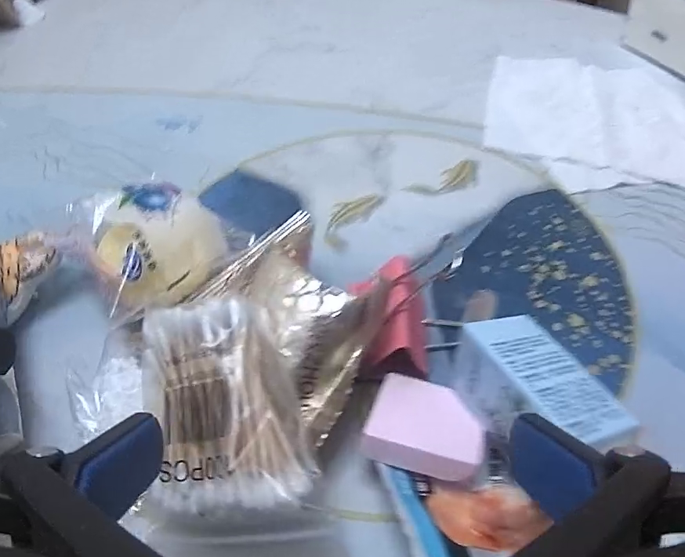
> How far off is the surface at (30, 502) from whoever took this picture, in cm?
6.9
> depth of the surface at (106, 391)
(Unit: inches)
8.3
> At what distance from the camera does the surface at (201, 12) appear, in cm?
53.3
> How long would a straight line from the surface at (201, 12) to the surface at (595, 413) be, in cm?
52.6
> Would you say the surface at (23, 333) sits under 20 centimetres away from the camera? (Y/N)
N.
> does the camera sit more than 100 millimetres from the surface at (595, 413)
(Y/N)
Y.
